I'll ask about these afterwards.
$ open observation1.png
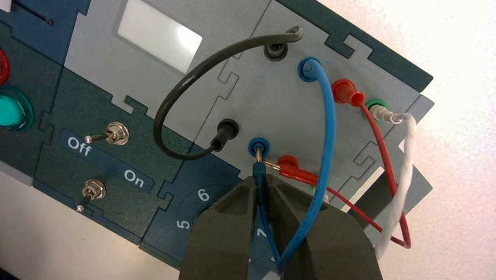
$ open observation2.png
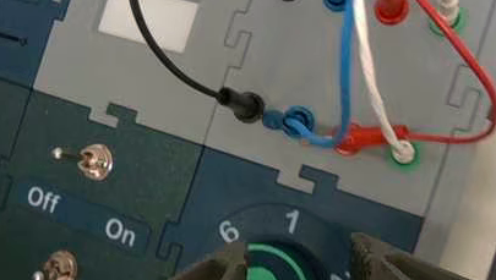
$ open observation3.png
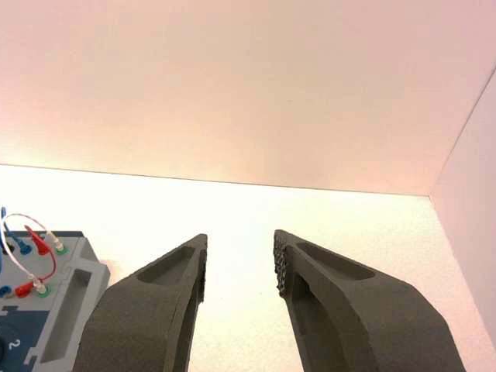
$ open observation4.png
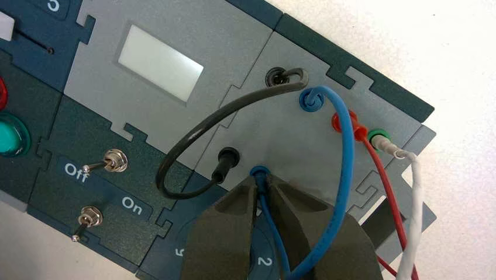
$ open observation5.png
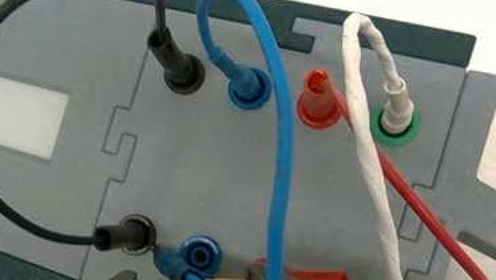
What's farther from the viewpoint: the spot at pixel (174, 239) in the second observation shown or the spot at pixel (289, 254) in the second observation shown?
the spot at pixel (174, 239) in the second observation shown
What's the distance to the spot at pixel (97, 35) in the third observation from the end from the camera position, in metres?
0.417 meters
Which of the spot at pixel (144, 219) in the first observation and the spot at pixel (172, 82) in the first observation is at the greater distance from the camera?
the spot at pixel (144, 219) in the first observation
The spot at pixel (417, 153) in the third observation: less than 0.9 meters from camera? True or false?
true
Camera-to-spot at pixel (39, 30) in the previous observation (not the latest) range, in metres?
0.149 meters
